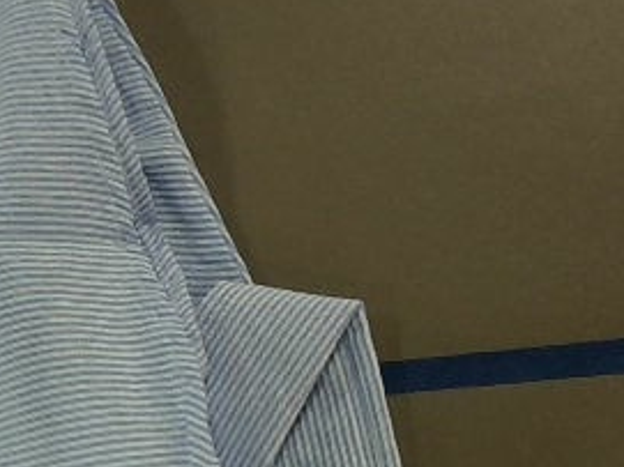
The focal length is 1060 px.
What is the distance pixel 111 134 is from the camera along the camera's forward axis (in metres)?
0.327

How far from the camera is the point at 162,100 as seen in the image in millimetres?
341

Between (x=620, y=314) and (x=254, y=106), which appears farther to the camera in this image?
(x=254, y=106)

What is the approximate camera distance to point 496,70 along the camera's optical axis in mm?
327

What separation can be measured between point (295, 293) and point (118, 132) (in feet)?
0.242

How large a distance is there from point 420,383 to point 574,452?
0.155 feet

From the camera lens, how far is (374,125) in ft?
1.079

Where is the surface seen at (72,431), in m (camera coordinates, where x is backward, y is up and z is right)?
(-0.308, -0.058, -0.071)

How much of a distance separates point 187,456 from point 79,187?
0.089 meters

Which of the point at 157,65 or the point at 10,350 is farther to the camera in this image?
the point at 157,65

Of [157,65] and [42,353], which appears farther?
[157,65]

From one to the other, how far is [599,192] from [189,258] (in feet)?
0.404

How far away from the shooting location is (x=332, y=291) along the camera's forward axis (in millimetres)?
322

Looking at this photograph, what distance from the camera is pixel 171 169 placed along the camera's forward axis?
1.095 feet

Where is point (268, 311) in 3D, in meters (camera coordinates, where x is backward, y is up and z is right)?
(-0.315, -0.023, -0.013)

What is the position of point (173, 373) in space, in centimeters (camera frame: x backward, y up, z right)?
(-31.5, -4.2, -4.1)

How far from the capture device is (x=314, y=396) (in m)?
0.313

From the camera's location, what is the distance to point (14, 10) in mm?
338

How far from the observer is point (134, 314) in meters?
0.319

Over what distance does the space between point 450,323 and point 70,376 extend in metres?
0.114

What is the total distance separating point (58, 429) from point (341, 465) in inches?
3.34
